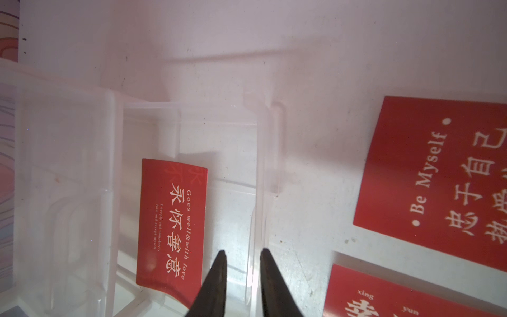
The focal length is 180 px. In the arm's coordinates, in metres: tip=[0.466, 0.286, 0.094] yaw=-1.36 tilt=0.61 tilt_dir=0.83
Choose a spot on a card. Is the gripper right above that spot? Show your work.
Card: pixel (173, 183)
Going straight down, the gripper lands at: (276, 218)
Offset right in the picture ≈ -0.110 m
Offset up in the picture ≈ 0.027 m
Picture right, in the arm's axes = (cos(yaw), sin(yaw)) = (cos(-1.36), sin(-1.36)) = (0.209, -0.978)
Picture up, in the arm's axes = (-sin(yaw), cos(yaw)) = (0.978, 0.209)
Move = offset right × picture right + offset up × picture up = -0.110 × (0.209, -0.978) + 0.027 × (0.978, 0.209) = (0.003, 0.113) m
Goal = tip + move = (0.466, 0.286) + (0.003, 0.113) = (0.469, 0.399) m
Distance to move = √(0.003² + 0.113²) = 0.113 m
Lined up (within 0.02 m)? 0.113 ≥ 0.02, so no
